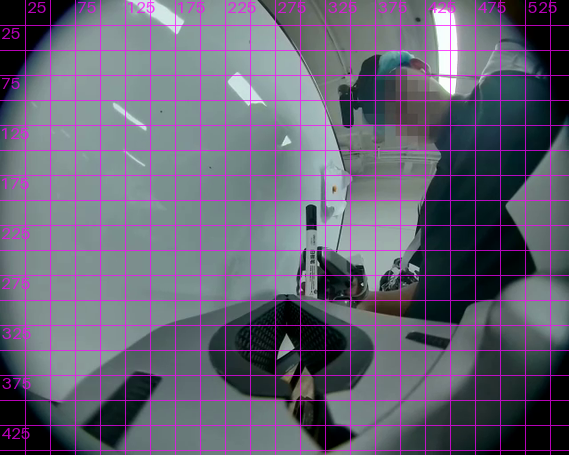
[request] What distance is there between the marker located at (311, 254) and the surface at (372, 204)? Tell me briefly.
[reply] Roughly 260.7 cm.
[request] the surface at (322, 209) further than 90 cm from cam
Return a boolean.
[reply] false
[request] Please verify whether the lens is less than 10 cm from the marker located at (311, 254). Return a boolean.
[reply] false
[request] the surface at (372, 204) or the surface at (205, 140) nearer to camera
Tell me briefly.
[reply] The surface at (205, 140) is closer.
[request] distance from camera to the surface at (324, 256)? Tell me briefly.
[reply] Close to 17.7 cm.
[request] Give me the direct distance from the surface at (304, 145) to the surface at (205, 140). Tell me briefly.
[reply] About 26.5 cm, straight-line.
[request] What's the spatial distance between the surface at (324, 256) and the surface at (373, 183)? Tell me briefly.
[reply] About 289.7 cm.
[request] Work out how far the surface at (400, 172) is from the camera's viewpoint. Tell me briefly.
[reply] 197.4 cm or so.
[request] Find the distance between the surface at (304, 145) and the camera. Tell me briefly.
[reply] Somewhere near 31.7 cm.
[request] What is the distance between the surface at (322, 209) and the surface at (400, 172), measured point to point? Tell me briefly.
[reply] It's about 275.6 cm.
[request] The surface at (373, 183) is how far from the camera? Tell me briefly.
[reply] It's about 230.9 cm away.
